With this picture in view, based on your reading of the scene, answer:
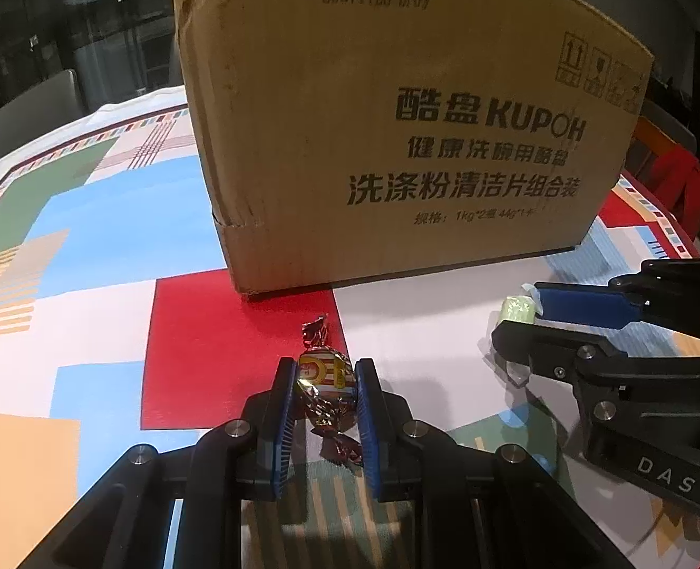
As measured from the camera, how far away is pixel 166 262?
6.65 inches

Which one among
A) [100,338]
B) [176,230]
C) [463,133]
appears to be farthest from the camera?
[176,230]

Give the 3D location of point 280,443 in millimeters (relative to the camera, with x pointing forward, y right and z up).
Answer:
(74, -17, -40)

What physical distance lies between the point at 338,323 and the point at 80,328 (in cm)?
14.6

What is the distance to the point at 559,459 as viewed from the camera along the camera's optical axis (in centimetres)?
10.9

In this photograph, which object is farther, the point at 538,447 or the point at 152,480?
the point at 538,447

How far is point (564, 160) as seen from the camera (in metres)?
0.127

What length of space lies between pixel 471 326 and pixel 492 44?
4.99 inches

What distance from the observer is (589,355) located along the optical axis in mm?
83

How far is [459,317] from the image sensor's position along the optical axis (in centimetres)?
15.7

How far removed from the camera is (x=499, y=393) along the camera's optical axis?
0.131m

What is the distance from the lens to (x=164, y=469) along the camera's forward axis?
6.2 centimetres

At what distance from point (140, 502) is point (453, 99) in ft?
0.481

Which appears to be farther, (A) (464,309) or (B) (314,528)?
(A) (464,309)

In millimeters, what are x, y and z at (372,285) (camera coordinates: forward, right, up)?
(167, 12, 0)

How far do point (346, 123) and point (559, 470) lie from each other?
16.6 centimetres

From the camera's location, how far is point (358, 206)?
125 mm

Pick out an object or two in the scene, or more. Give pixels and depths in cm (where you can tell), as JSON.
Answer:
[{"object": "foil-wrapped candy", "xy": [323, 376], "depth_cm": 10.7}, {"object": "patterned tablecloth", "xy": [66, 297], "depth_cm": 14.6}, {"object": "grey chair", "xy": [29, 112]}, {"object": "green candy", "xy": [517, 308], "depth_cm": 13.5}]
